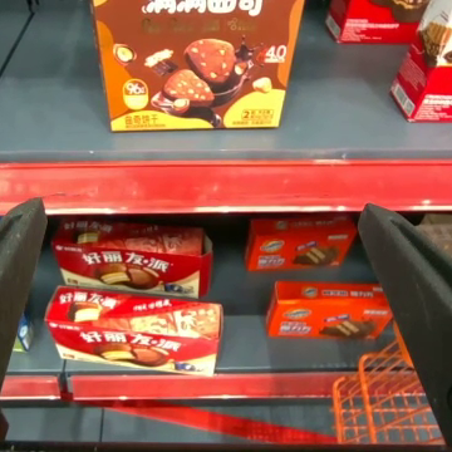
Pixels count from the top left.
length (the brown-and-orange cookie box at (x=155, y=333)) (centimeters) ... 22.0
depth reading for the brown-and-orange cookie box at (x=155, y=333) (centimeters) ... 50.5
